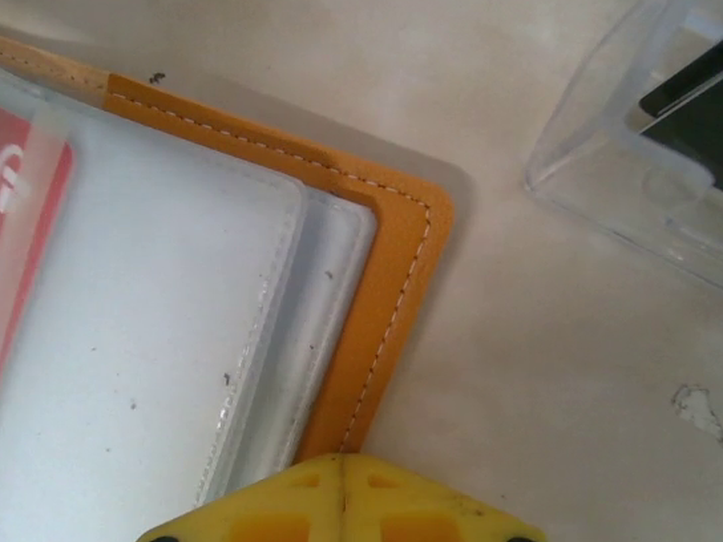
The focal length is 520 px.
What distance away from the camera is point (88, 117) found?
7.8cm

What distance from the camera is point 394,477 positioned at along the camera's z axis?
0.080 metres

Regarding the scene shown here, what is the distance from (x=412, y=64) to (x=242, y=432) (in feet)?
0.213

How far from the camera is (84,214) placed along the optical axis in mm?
80

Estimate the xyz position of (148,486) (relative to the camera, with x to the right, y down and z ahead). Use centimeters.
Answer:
(-3.6, 3.7, 8.6)

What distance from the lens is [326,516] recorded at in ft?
0.224

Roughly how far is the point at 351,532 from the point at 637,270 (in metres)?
0.059

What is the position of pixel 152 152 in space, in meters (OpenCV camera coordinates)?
(-0.031, -0.018, 0.078)

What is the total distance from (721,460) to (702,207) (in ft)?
0.136

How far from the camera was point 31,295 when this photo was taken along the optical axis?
0.084m

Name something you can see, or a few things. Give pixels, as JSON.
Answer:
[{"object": "dark card", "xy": [714, 105]}]

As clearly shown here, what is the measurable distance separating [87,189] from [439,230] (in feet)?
0.180

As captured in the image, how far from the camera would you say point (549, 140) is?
0.083m

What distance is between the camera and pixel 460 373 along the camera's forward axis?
0.090 m

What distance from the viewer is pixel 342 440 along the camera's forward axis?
88mm
